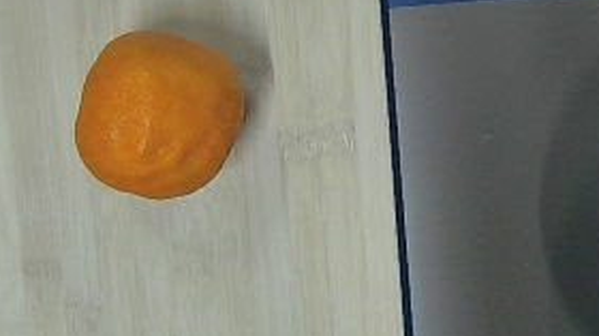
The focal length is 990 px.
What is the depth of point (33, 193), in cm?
49.1
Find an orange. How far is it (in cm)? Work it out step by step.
Pixel: (161, 114)
Edge pixels: (132, 194), (184, 39)
Apparent span = √((184 - 132)² + (194 - 39)²) = 163 px
True span ≈ 7.1 cm
Distance = focal length · true span / apparent span = 990 · 7.1 / 163 = 43.1 cm
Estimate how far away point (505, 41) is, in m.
0.498
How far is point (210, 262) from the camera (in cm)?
49.5
